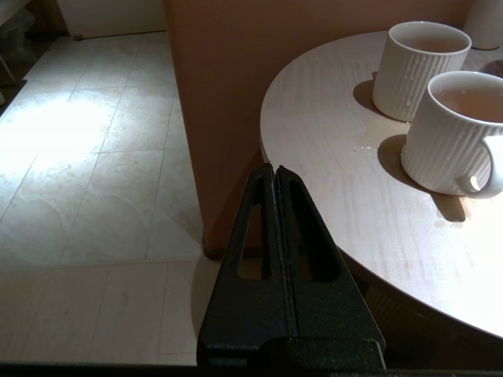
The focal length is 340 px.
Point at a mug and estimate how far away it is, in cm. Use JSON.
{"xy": [468, 133], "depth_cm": 28.7}
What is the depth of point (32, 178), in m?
1.526
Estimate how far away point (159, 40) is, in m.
2.480
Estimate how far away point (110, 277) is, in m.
1.170
